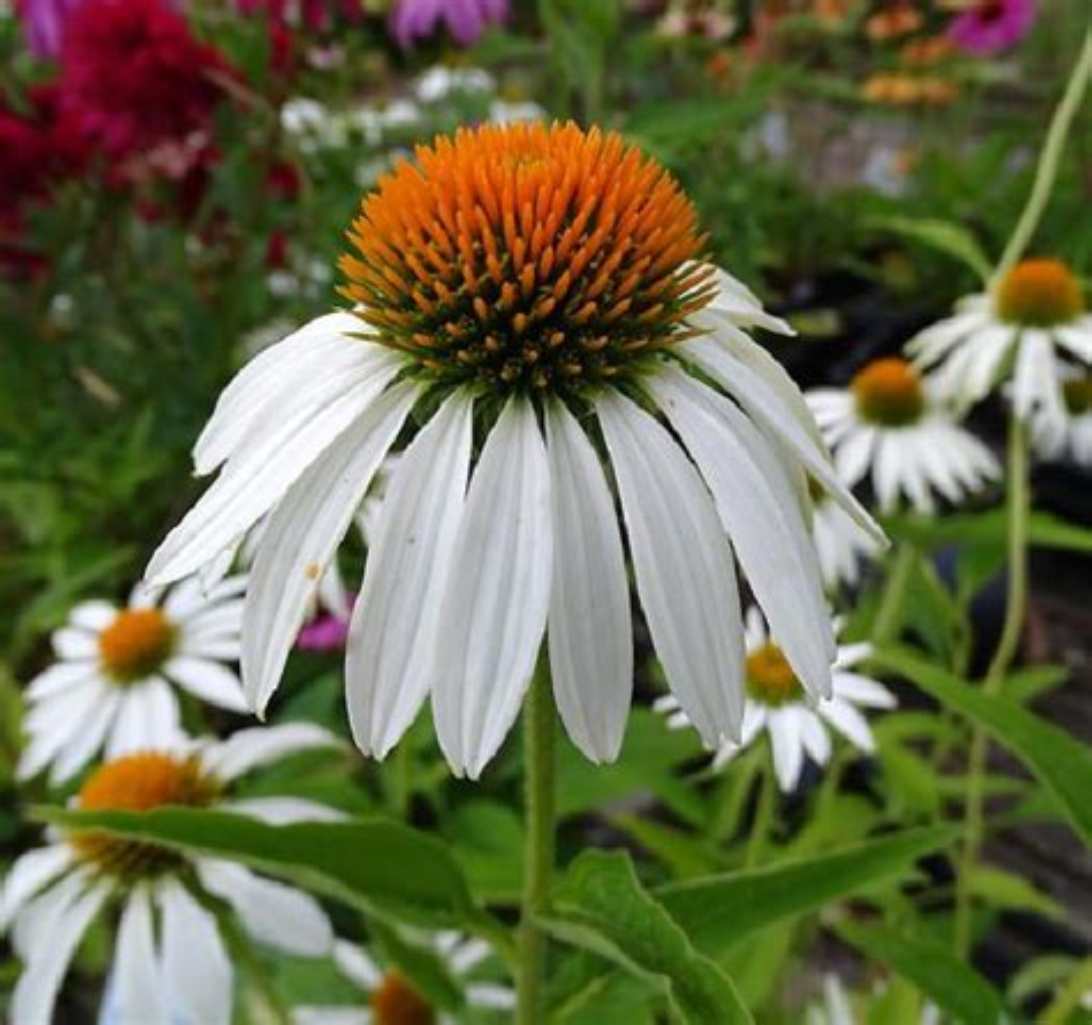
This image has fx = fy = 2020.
- need distance the flower head at (517, 450) to the spiky orange disc florets at (526, 259)
Measure in millimetres.
- 26 mm
- the white drooping petal at (494, 595) broader than 21 mm
- nope
- How long is the spiky orange disc florets at (526, 259), measured along its longest visible side in millimetres?
- 38 mm
- Estimate how far from the lens the serrated leaf at (791, 887) is. Measure in millimetres.
- 217 mm
